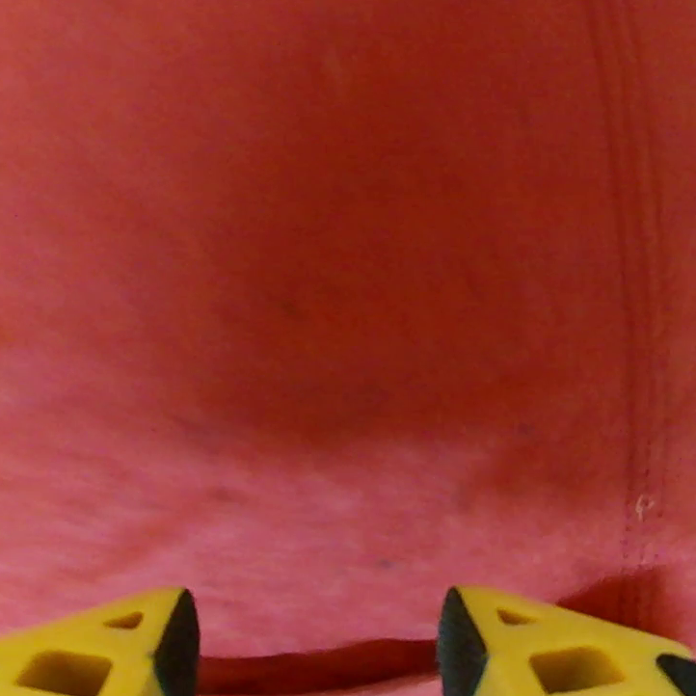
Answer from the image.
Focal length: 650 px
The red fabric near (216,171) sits eleven centimetres from the camera.
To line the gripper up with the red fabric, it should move two centimetres left and five centimetres up.
